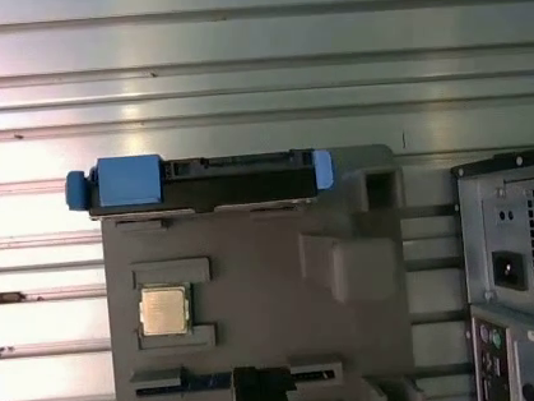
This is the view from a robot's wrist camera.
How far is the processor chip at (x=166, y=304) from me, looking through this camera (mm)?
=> 351
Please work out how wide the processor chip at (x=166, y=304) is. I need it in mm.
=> 34
